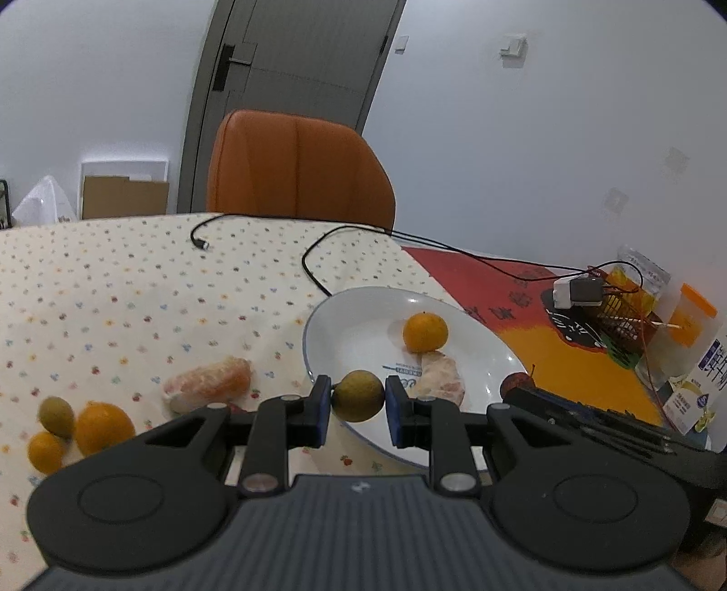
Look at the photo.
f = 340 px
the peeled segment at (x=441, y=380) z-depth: 0.276 m
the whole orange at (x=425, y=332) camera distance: 0.307 m
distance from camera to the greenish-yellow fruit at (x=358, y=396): 0.138 m
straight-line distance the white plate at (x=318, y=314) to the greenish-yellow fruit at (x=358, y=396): 0.147 m
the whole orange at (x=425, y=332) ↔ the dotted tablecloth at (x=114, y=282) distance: 0.316 m
